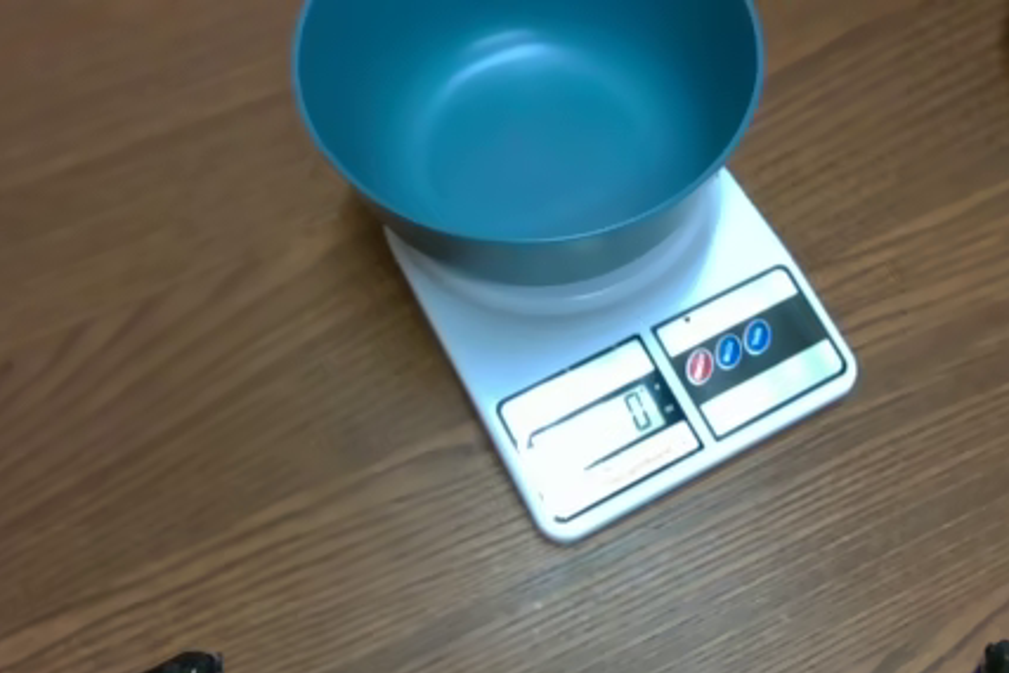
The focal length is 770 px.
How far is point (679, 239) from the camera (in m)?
0.32
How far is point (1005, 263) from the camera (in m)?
0.37
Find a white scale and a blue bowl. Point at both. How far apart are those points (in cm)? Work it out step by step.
White scale: at (636, 369), depth ≈ 32.1 cm
Blue bowl: at (525, 121), depth ≈ 33.9 cm
Offset across the image ≈ 12.1 cm
Depth offset = 33.9 - 32.1 = 1.8 cm
Straight-line distance = √(offset across the image² + depth offset²) = √(12.1² + 1.8²) = 12.2 cm
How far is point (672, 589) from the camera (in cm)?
31.1
